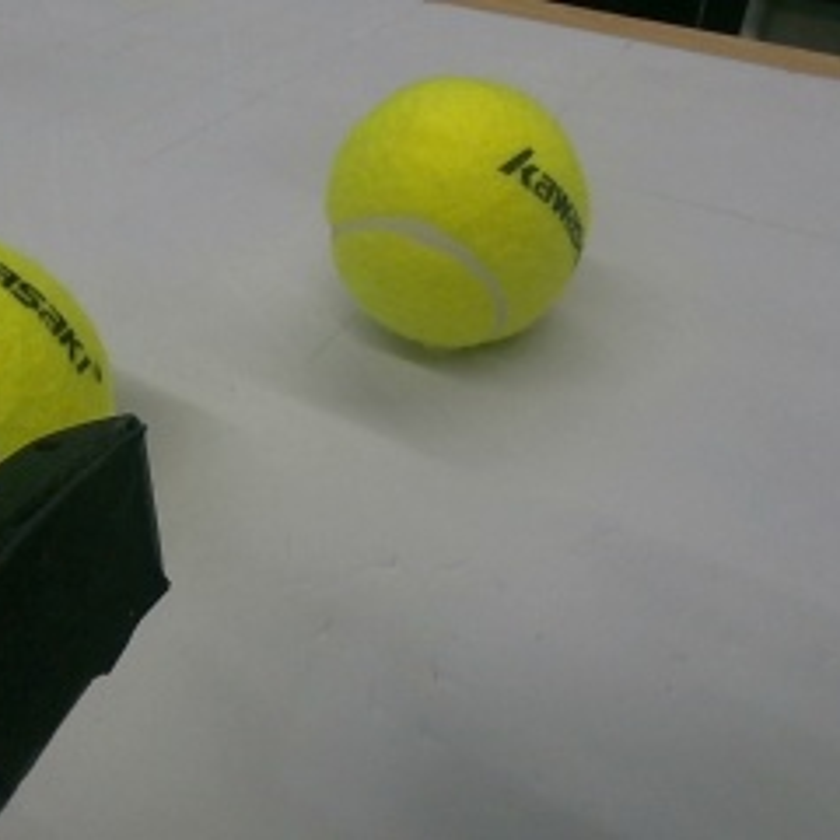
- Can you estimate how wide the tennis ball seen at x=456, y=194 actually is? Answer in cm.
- 6 centimeters.
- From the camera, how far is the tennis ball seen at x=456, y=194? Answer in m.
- 0.16 meters.
